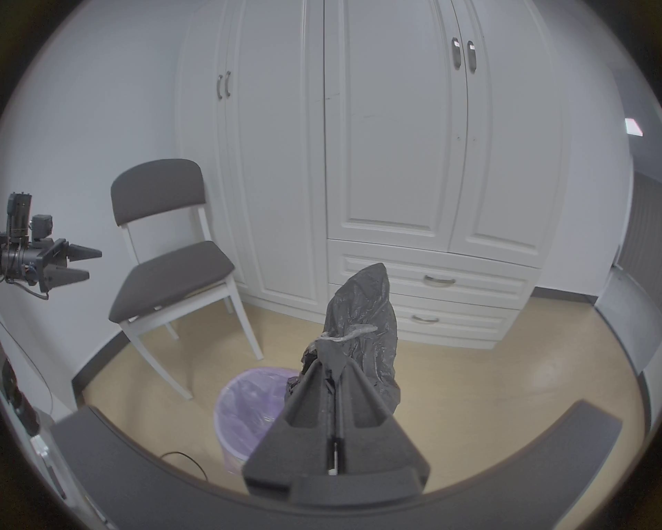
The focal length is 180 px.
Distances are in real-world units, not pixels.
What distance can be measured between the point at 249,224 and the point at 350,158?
1.545 feet

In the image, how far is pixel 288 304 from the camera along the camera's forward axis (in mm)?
847

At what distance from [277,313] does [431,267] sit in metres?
0.761

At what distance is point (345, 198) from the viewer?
53.1 centimetres

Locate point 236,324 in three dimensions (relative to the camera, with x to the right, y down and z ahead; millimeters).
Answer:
(-495, 306, 836)

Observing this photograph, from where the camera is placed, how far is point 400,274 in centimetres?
58.9

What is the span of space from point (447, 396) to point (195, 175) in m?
1.286

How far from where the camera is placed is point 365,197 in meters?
0.513

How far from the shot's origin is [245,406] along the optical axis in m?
0.346

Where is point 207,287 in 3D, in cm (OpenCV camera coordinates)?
(-35.2, 6.3, 44.2)

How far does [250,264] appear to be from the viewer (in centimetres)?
80.1

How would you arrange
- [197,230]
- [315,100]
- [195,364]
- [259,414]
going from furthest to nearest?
[197,230]
[195,364]
[315,100]
[259,414]

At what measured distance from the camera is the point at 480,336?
0.593 meters

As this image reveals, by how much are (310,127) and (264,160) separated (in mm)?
200

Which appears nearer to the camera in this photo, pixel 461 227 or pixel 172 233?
pixel 461 227

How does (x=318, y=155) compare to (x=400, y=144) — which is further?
(x=318, y=155)

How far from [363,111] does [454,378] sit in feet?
3.173

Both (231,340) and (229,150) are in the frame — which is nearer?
(229,150)

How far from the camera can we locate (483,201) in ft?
1.320

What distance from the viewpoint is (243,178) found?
59.9 centimetres

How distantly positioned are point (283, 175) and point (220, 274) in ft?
1.228

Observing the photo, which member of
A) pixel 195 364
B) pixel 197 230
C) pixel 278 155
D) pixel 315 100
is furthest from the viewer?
pixel 197 230

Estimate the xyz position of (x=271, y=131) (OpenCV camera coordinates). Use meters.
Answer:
(-0.197, -0.440, 0.487)
